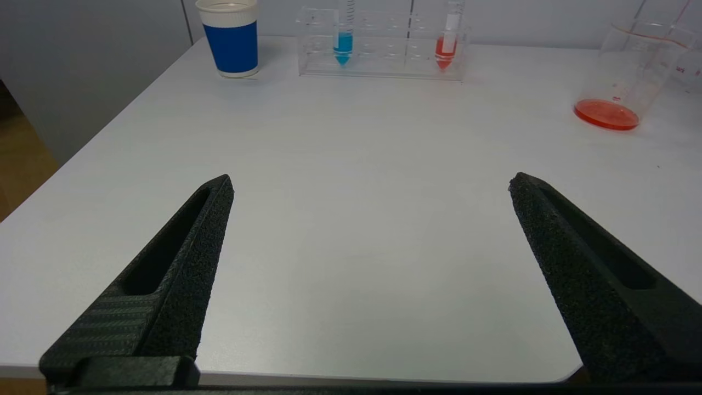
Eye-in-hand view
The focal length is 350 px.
range the surface at x=301, y=34 to the surface at x=469, y=236 - 0.403 metres
the surface at x=191, y=69 distance to camera - 0.525 metres
the surface at x=196, y=230 to the surface at x=186, y=155 straight line - 0.304 metres
the surface at x=196, y=230 range from camera - 0.090 metres
nearest to cam (the surface at x=186, y=155|the surface at x=301, y=34) - the surface at x=186, y=155
